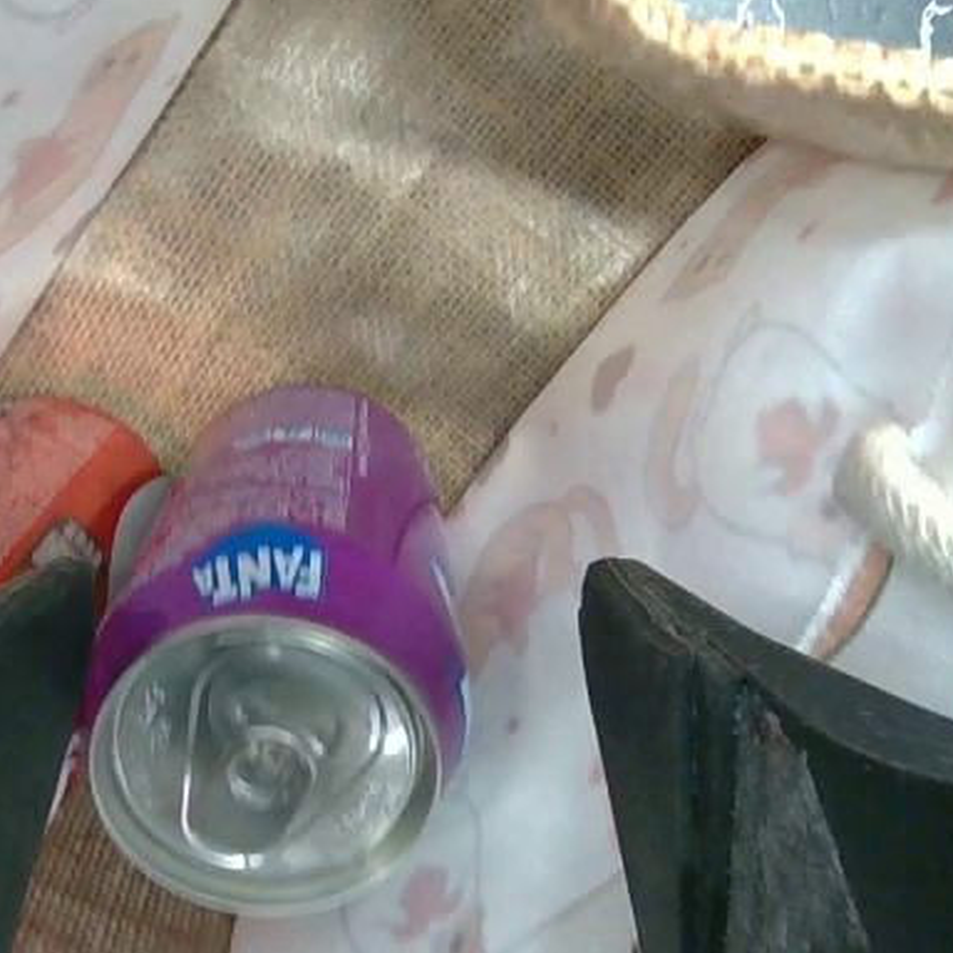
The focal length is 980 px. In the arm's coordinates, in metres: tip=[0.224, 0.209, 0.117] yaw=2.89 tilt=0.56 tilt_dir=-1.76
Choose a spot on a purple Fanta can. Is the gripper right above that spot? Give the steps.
Purple Fanta can: pixel (279, 653)
Going straight down, the gripper lands at: (338, 575)
Gap right in the picture ≈ -0.008 m
Gap up in the picture ≈ -0.007 m
Picture right, in the arm's axes = (cos(yaw), sin(yaw)) = (cos(2.89), sin(2.89)) = (-0.969, 0.249)
Picture up, in the arm's axes = (-sin(yaw), cos(yaw)) = (-0.249, -0.969)
Move = gap right × picture right + gap up × picture up = -0.008 × (-0.969, 0.249) + (-0.007) × (-0.249, -0.969) = (0.009, 0.005) m
Goal = tip + move = (0.224, 0.209) + (0.009, 0.005) = (0.233, 0.214) m
Distance to move = √(0.009² + 0.005²) = 0.010 m
Lined up (within 0.02 m)? 0.010 < 0.02, so yes
